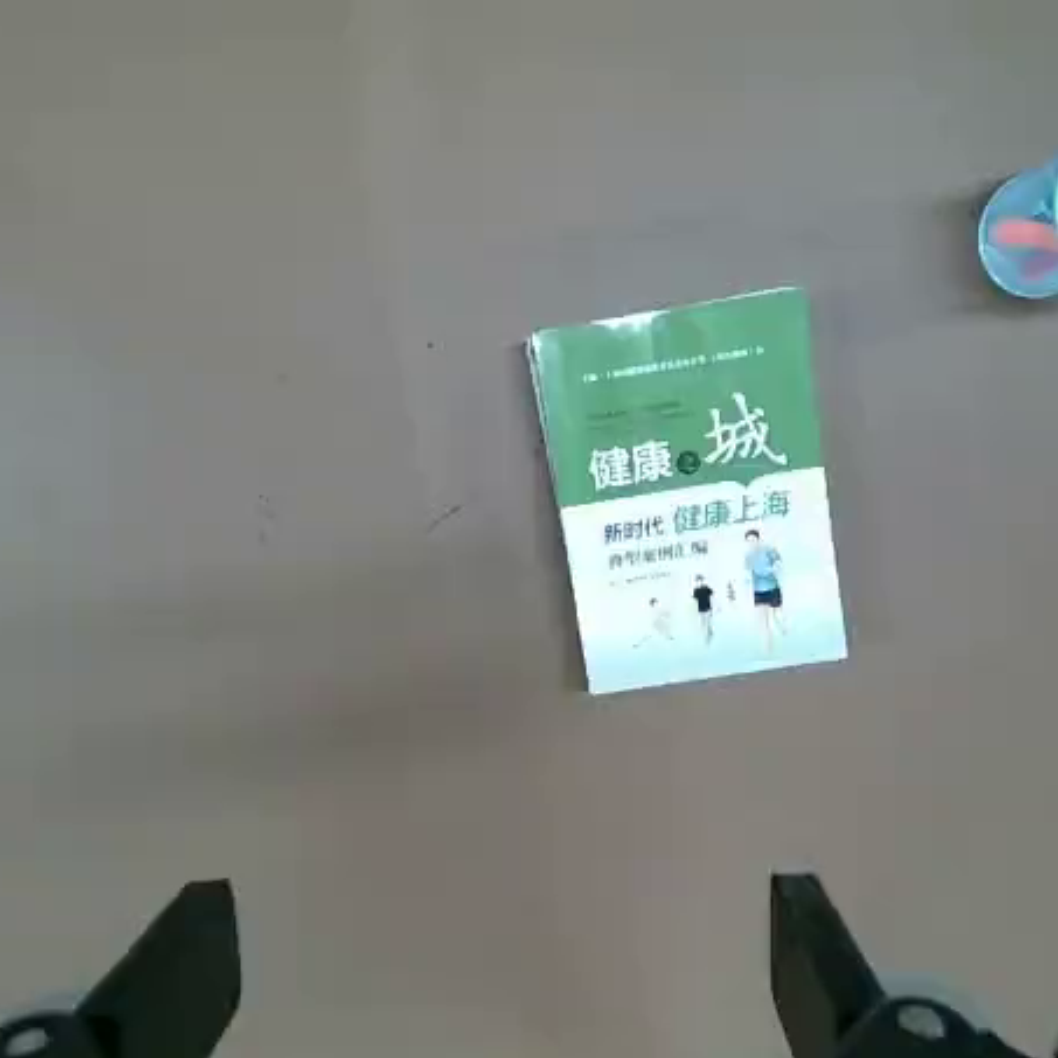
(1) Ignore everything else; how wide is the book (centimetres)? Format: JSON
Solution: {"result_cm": 17.2}
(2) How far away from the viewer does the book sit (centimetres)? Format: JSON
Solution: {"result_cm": 57.5}
